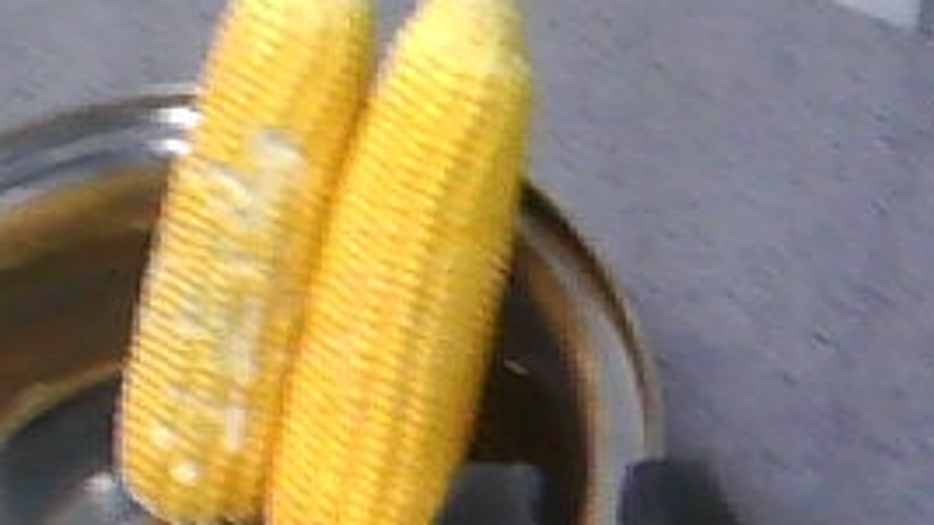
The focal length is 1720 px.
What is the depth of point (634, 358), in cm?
43.6
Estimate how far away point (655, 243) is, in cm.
64.9
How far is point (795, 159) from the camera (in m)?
0.684
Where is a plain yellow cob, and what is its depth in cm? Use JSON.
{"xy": [404, 299], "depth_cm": 43.9}
